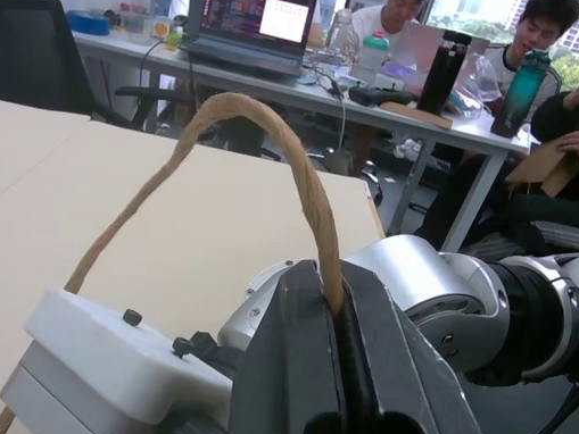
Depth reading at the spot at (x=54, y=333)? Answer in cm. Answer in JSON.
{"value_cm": 11.7}

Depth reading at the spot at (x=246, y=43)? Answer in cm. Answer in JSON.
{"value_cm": 122.5}

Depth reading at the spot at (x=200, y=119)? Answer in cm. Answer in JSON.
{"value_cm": 10.6}

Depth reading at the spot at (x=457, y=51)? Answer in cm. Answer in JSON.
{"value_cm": 111.6}

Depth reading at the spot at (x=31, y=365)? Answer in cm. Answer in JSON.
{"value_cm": 12.0}

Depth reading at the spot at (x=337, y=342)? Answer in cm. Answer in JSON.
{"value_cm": 7.2}

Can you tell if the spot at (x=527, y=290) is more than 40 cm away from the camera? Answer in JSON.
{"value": false}

